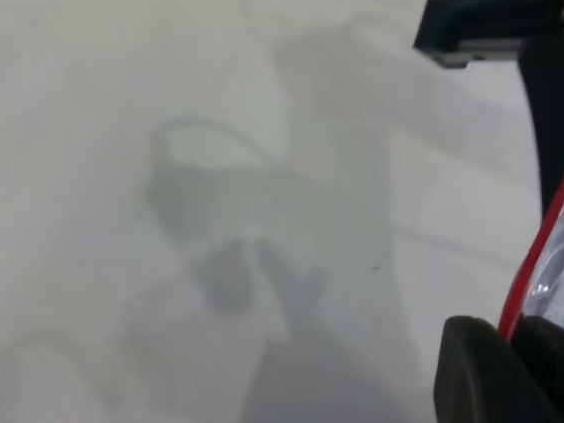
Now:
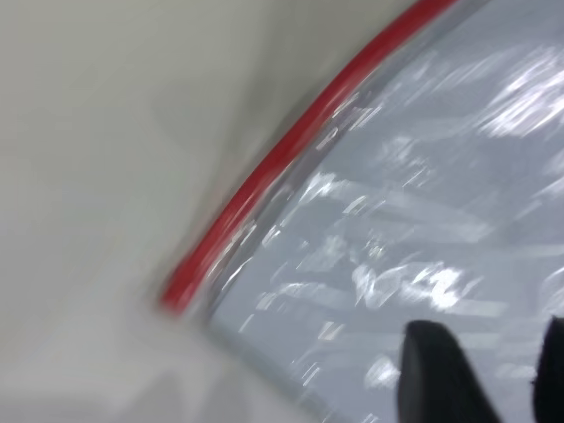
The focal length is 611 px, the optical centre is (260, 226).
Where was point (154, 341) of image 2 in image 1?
out of view
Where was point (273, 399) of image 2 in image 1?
out of view
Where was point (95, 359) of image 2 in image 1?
out of view
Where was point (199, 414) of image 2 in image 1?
out of view
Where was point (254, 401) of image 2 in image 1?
out of view
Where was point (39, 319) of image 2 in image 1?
out of view
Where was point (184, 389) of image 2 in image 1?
out of view
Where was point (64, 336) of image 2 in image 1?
out of view
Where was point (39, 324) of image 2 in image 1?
out of view
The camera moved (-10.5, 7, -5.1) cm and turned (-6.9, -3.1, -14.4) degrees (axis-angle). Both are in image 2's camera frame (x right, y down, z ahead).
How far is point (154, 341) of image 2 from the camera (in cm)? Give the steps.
Same point in image 1: out of view, so can't triangulate
Depth by eye ≈ 22.7 cm
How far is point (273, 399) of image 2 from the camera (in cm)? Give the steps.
Same point in image 1: out of view, so can't triangulate
Depth by eye ≈ 23.8 cm
